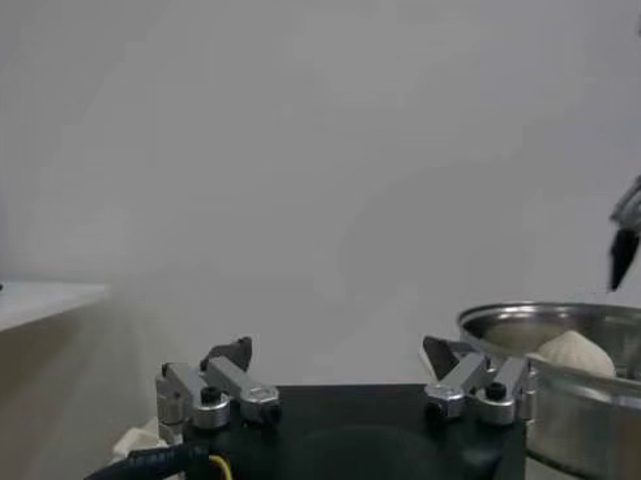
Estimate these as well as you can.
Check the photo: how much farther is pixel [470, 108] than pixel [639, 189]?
24.9 cm.
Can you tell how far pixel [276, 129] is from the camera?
It's roughly 65.8 cm from the lens.
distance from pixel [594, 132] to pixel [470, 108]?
I get 19.0 cm.
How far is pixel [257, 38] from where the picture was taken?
The depth is 65.0 cm.
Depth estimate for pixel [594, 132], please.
Roughly 64.5 cm.
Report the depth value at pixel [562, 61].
About 64.0 cm.
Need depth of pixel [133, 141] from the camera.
Looks like 66.5 cm.
